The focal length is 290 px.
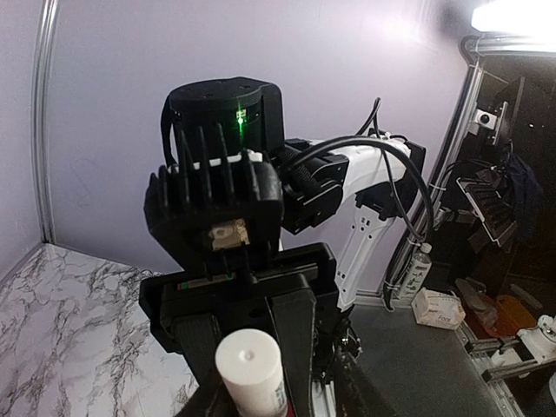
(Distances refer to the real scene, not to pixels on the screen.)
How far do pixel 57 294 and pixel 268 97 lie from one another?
0.648 m

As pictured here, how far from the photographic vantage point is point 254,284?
0.132 meters

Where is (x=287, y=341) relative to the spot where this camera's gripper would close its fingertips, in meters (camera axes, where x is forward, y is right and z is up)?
(0.021, 0.001, 0.000)

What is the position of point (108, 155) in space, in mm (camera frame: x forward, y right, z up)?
(609, -420, 140)

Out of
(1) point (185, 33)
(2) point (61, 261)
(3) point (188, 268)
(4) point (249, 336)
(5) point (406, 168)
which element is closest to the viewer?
(4) point (249, 336)

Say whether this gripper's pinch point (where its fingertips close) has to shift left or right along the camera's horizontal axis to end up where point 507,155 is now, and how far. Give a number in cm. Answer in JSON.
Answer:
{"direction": "right", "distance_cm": 42.6}

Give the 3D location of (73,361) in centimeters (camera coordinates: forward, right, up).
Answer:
(39.3, -38.2, -26.7)

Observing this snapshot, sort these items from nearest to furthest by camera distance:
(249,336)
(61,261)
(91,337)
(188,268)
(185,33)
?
(249,336) → (188,268) → (91,337) → (185,33) → (61,261)

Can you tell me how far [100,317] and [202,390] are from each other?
1.934 ft

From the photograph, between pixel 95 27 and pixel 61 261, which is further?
pixel 61 261

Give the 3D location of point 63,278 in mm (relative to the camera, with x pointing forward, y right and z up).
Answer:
(556, -525, -153)

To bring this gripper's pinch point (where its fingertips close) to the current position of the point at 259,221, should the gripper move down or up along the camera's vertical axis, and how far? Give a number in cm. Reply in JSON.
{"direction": "up", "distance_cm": 5.1}

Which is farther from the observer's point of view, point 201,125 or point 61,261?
point 61,261

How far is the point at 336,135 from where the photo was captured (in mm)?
621

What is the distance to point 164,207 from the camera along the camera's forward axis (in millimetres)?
65

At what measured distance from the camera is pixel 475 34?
0.482 meters

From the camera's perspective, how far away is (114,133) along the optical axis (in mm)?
588

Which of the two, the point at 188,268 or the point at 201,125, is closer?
the point at 188,268

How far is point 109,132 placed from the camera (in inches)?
23.10

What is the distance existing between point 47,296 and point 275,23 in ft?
2.518

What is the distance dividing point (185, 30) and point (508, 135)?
0.709m

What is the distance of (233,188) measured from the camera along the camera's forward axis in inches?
2.74

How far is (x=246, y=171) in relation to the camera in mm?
71

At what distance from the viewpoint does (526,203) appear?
1.082 meters

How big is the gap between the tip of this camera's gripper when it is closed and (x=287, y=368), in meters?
0.017

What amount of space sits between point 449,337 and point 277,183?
86.2 centimetres

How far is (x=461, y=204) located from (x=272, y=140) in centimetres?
69.7
